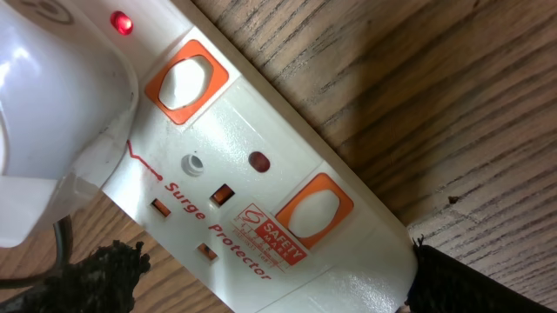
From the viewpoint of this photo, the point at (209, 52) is 3 inches away.
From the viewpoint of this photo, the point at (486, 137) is 4 inches away.
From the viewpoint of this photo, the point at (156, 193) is 4 inches away.
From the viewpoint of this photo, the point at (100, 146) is 3 inches away.
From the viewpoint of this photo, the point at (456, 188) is 4 inches away.
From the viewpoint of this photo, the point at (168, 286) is 6 inches away.
